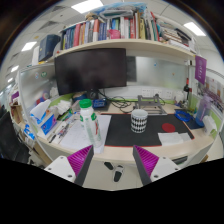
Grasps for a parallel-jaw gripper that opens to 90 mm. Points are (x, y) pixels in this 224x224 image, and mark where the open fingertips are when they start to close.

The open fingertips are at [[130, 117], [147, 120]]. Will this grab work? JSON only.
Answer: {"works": true}

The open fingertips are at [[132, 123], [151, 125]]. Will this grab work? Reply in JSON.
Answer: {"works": false, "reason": "slips"}

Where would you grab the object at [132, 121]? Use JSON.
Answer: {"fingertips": [[130, 118], [147, 120]]}

